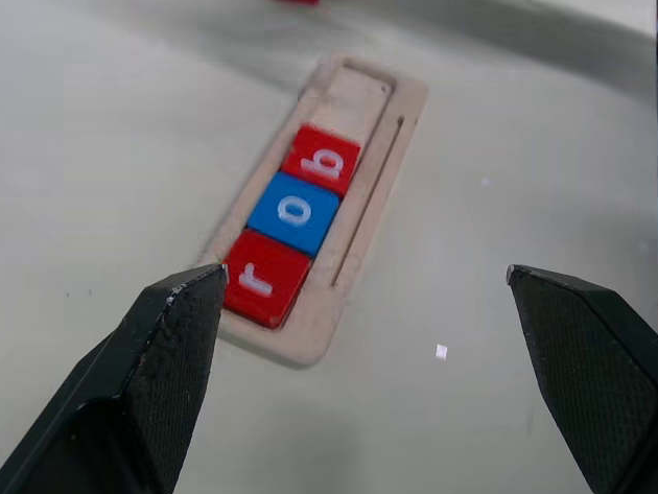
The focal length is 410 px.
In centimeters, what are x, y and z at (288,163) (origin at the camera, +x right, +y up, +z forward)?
(-1.8, 3.7, 18.5)

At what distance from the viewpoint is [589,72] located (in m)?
0.267

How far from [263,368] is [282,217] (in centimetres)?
6.1

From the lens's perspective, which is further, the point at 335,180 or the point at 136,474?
the point at 335,180

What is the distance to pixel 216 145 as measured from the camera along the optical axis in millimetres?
195

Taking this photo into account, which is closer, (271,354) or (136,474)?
(136,474)

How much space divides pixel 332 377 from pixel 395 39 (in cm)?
20.6

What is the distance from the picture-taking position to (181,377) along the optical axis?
7.4cm

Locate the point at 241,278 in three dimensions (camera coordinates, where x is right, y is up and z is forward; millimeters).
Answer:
(-33, -12, 155)

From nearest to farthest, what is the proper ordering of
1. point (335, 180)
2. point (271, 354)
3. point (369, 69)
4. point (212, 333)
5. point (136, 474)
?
point (136, 474) → point (212, 333) → point (271, 354) → point (335, 180) → point (369, 69)

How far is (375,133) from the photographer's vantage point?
8.21 inches

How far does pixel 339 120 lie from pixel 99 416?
7.13 inches

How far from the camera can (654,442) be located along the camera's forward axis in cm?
5.7

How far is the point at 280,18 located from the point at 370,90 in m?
0.076

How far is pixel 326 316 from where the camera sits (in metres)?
0.159

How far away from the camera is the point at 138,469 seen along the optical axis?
6.2 centimetres

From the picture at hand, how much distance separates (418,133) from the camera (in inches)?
8.53

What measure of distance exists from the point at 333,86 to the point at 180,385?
0.188 m

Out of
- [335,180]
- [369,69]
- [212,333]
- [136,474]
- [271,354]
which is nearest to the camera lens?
[136,474]

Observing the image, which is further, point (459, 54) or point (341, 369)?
point (459, 54)

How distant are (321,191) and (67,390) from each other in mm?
135

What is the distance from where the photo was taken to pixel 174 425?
0.233ft

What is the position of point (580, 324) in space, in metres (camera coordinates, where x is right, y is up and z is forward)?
(0.045, -0.014, 0.074)
